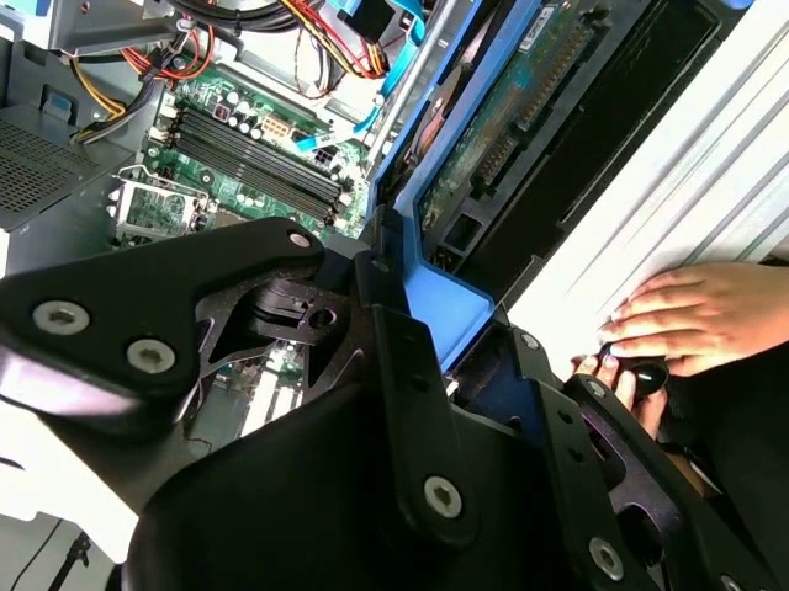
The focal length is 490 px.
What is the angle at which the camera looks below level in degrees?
58°
